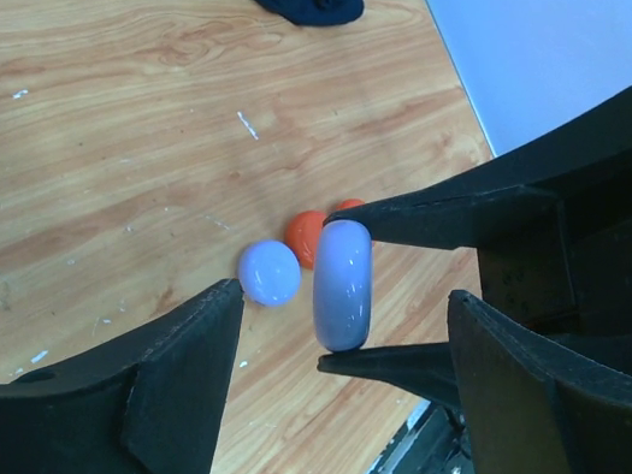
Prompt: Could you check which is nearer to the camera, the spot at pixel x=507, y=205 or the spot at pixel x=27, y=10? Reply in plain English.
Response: Going with the spot at pixel x=507, y=205.

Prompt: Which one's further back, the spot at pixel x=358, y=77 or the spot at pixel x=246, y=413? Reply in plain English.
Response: I think the spot at pixel x=358, y=77.

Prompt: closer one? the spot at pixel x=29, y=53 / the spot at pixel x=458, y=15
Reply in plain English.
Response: It's the spot at pixel x=29, y=53.

